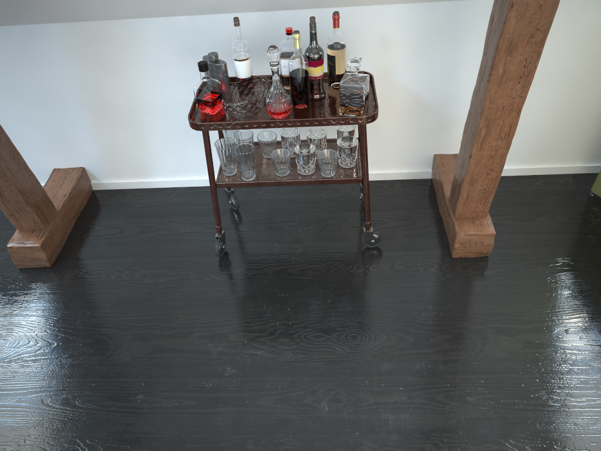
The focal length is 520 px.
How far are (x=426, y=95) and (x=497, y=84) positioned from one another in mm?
738

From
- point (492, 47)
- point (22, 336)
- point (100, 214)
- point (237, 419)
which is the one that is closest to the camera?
point (492, 47)

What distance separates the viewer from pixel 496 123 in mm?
1969

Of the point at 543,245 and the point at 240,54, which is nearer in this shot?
the point at 240,54

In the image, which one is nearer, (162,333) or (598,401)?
(598,401)

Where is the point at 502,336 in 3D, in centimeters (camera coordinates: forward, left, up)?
(209, -81, -45)

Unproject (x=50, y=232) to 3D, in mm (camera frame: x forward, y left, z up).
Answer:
(2534, 1219, -33)

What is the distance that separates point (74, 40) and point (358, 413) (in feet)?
6.76

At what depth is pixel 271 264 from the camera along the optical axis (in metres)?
2.47

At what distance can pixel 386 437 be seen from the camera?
1.81 m

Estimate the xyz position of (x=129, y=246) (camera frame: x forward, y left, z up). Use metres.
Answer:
(2.63, 0.86, -0.11)

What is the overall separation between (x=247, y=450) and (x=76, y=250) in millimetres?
1418

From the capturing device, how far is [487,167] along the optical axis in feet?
7.05

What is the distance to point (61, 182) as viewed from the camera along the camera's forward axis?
281 centimetres

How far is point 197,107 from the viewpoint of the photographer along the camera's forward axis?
219 cm

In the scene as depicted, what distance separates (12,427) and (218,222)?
1.14 meters

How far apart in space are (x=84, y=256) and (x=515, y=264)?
207 cm

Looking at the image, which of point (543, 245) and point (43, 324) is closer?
point (43, 324)

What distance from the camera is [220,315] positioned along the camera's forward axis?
7.41 feet

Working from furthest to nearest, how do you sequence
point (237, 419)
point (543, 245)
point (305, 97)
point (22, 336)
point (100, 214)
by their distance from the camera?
point (100, 214), point (543, 245), point (22, 336), point (305, 97), point (237, 419)

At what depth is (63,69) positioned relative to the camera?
2514mm

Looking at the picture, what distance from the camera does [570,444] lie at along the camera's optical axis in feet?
5.75

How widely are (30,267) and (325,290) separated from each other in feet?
4.77
